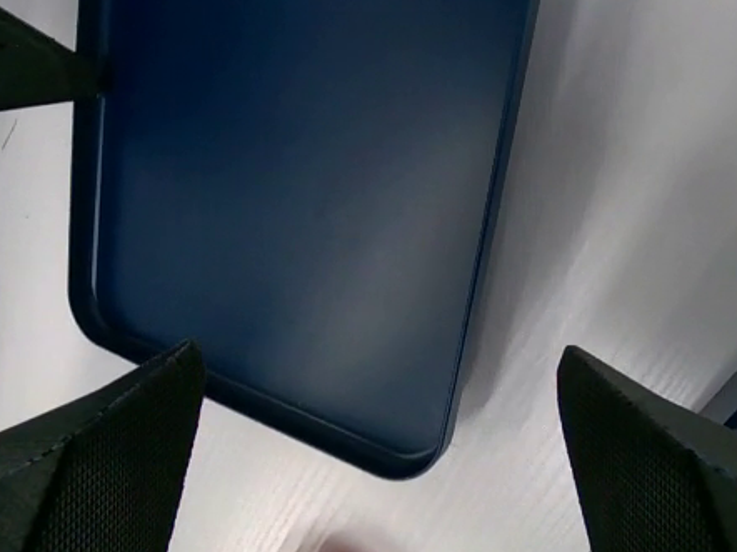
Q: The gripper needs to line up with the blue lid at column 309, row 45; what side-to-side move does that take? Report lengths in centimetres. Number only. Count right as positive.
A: -2.7
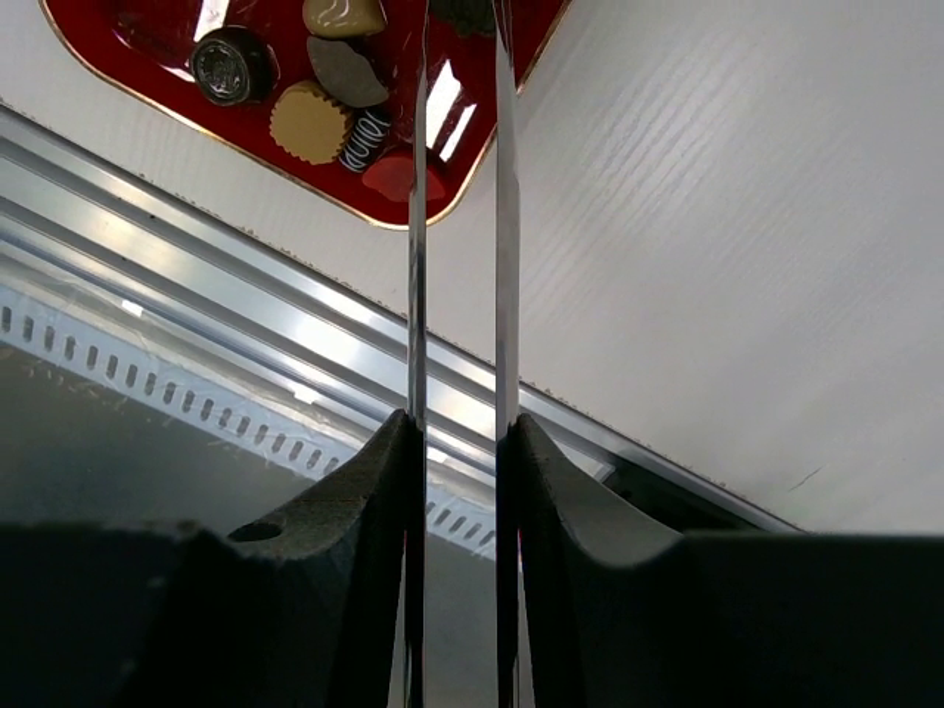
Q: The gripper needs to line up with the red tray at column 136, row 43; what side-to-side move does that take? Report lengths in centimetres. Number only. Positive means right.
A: -12.8
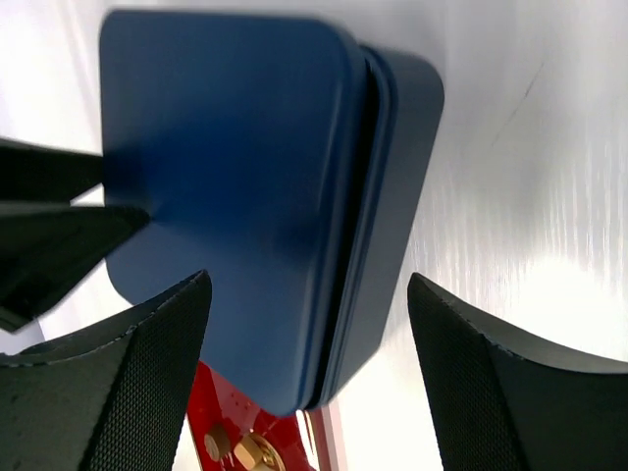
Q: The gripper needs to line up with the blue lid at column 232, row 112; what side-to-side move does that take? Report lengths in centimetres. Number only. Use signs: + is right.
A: -3.3
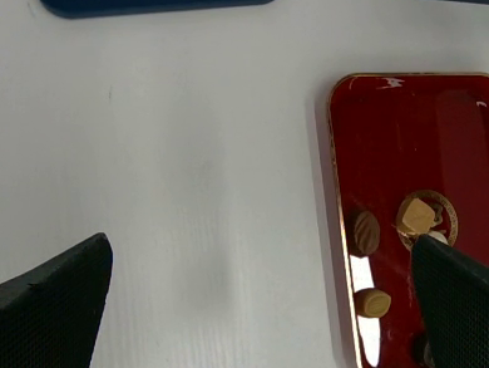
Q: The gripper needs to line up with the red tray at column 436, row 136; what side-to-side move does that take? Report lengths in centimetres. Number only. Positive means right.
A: 14.1
